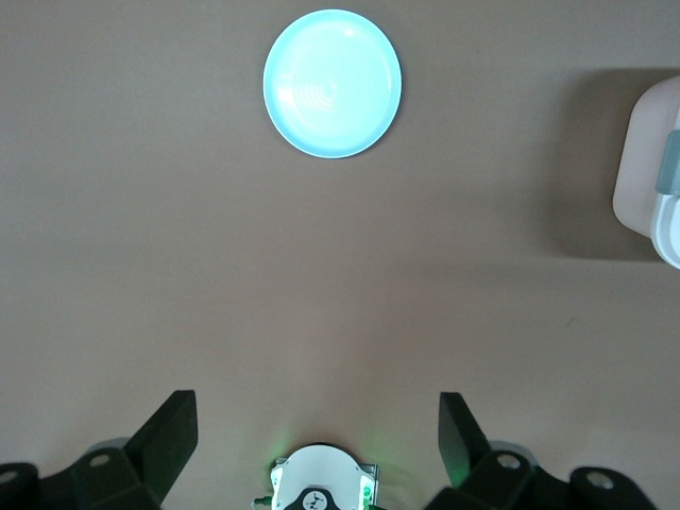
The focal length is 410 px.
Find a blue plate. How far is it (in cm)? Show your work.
Pixel: (332, 68)
Endpoints: (264, 83), (401, 83)
Size in the image = 401 − 264 = 137 px
Real size ≈ 18.4 cm
Depth = focal length × real size / size in the image = 410 × 18.4 / 137 = 55.1 cm
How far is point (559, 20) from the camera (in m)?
0.521
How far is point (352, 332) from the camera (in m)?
0.667
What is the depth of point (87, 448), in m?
0.778
